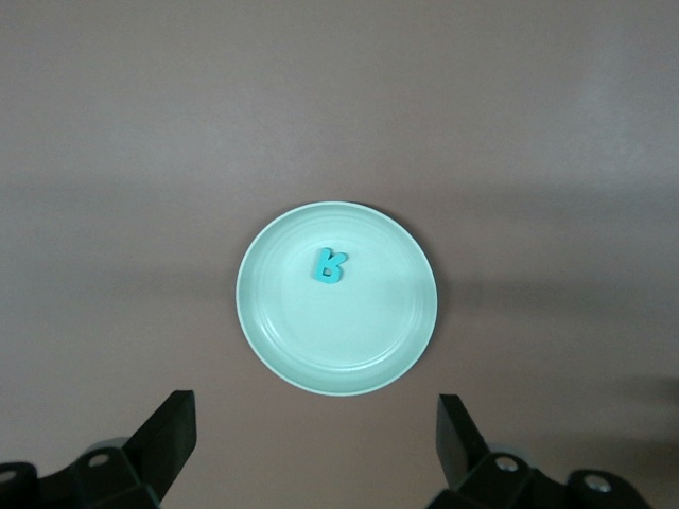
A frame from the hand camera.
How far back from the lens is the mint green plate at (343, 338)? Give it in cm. 43.1 centimetres
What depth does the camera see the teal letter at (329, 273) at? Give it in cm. 41.9 centimetres
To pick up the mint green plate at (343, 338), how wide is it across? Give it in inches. 7.8 inches
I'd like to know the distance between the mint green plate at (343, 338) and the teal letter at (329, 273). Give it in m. 0.072 metres
